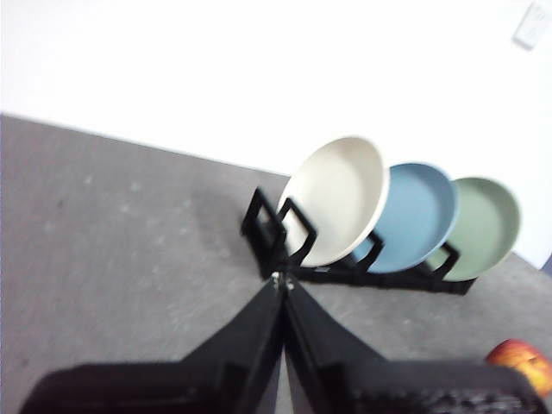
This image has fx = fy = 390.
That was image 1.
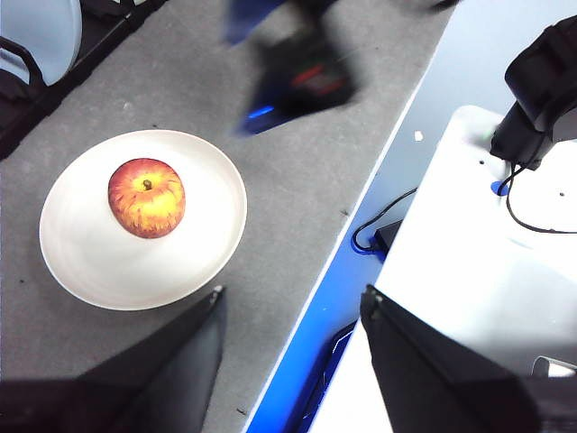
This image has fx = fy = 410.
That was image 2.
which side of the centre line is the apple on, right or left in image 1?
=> right
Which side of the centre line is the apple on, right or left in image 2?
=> left
